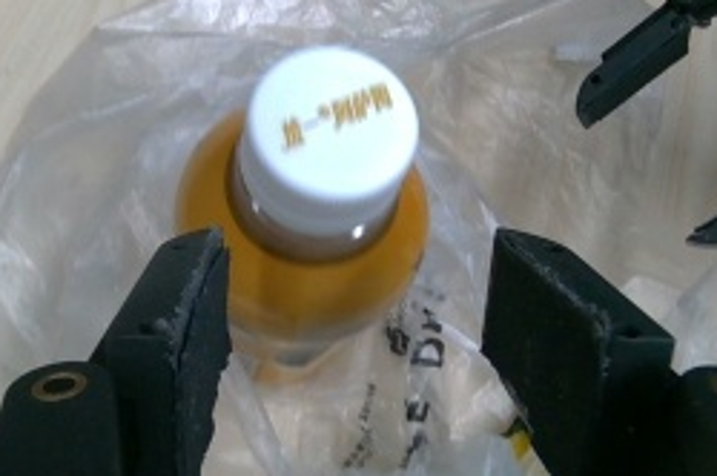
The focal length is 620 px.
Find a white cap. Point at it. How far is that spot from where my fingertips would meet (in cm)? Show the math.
Where the fingertips would meet: pixel (361, 273), depth: about 11.2 cm
White cap: pixel (331, 127), depth: about 10.5 cm
Ahead = object depth - fingertip depth = 10.5 - 11.2 = -0.7 cm
Right of the fingertips: about -0.6 cm
Down from the fingertips: about -2.5 cm
Total distance = sqrt(ahead^2 + right^2 + down^2) = sqrt((-0.7)^2 + (-0.6)^2 + (-2.5)^2) = 2.7 cm
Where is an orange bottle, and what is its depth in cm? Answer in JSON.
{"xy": [302, 179], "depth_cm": 10.2}
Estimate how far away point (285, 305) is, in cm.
13.2
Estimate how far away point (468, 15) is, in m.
0.310
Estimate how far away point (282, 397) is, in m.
0.245
